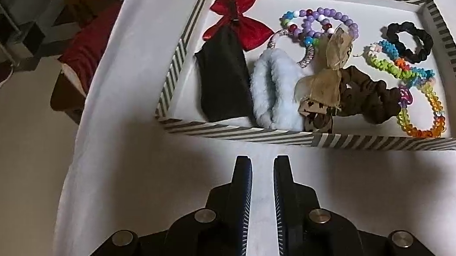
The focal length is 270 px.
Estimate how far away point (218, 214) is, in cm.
7.7
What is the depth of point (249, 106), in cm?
24.6
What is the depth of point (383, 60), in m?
0.290
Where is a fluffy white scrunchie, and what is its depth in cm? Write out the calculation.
Location: (276, 75)
Edge pixels: (276, 128), (278, 48)
Apparent size = √((278 − 276)² + (128 − 48)²) = 80 px
Physical size ≈ 7.5 cm
Depth = focal length × physical size ÷ apparent size = 270 × 7.5 ÷ 80 = 25.3 cm
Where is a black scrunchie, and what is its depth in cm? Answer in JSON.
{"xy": [417, 57], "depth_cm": 29.6}
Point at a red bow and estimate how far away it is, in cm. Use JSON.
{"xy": [235, 0], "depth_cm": 34.0}
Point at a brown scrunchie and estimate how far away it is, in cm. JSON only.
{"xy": [366, 96], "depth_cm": 25.9}
